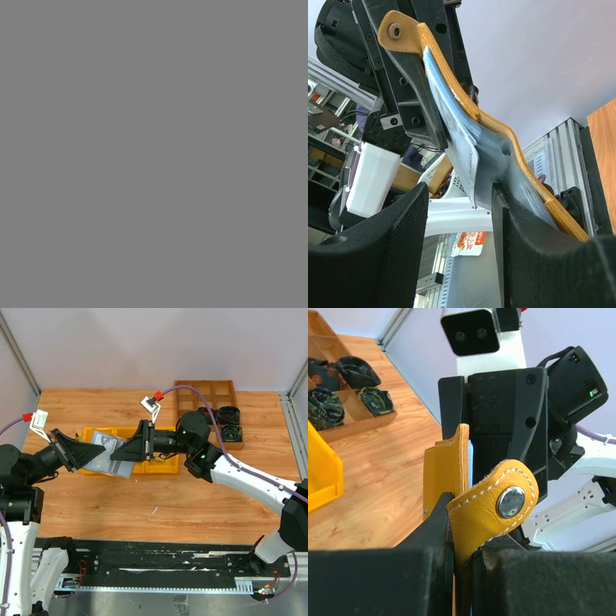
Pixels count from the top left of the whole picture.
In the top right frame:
sideways move to the silver-grey credit card at x=474, y=157: Right by 7 millimetres.
range to the silver-grey credit card at x=474, y=157: 129 millimetres.
